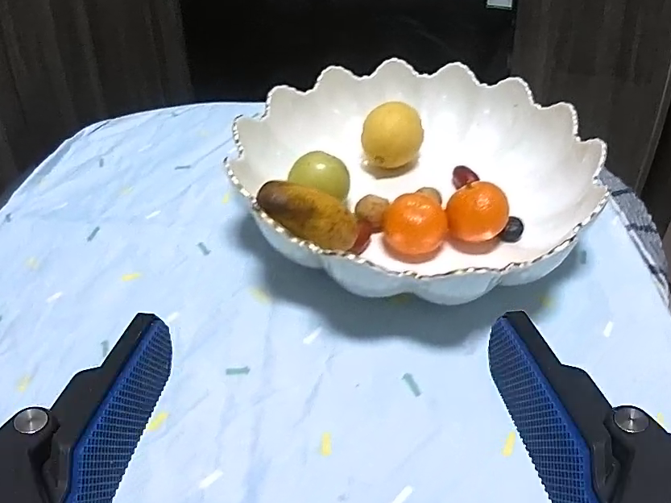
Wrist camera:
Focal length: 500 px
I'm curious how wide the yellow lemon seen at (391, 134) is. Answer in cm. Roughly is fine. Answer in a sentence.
Measured across, the yellow lemon seen at (391, 134) comes to 5cm.
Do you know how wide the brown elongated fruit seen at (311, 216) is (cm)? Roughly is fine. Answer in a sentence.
To fit around the brown elongated fruit seen at (311, 216), the fingers should spread 3cm.
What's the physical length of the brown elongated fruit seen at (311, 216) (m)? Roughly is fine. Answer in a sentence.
At full length, the brown elongated fruit seen at (311, 216) measures close to 0.07m.
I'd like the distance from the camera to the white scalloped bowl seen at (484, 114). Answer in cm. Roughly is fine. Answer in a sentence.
From the viewpoint of this photo, the white scalloped bowl seen at (484, 114) is 45cm away.
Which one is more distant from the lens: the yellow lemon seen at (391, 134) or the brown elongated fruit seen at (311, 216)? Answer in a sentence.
Between the yellow lemon seen at (391, 134) and the brown elongated fruit seen at (311, 216), the object deeper in the scene is the yellow lemon.
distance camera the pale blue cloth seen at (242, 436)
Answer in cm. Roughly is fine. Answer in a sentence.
The camera sees the pale blue cloth seen at (242, 436) at a depth of 24cm.
